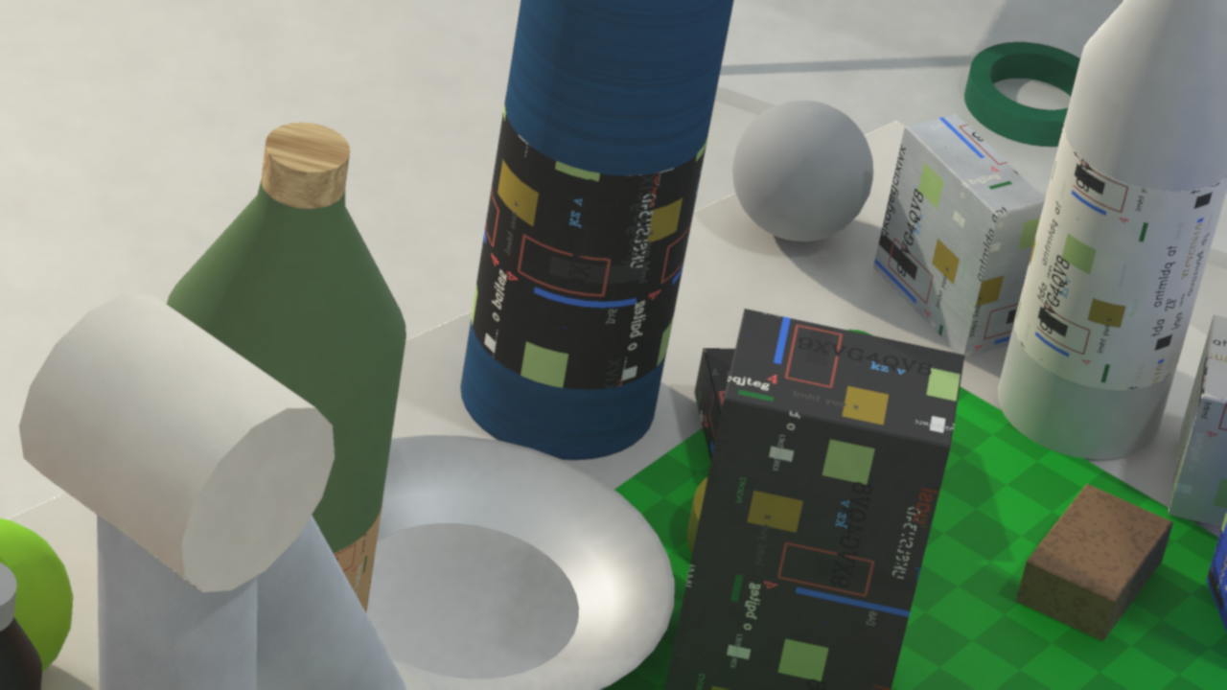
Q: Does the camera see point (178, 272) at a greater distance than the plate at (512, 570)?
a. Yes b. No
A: a
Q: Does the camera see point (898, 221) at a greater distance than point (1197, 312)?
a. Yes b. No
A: b
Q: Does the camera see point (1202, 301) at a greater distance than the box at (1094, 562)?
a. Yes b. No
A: a
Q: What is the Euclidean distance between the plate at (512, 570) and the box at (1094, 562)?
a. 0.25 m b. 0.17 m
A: a
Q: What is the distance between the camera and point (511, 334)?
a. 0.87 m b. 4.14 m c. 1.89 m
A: c
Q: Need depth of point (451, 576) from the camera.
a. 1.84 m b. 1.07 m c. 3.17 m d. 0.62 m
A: a
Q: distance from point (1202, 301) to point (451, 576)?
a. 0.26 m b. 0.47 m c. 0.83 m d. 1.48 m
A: d
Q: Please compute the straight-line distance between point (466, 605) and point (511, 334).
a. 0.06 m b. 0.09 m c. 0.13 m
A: c
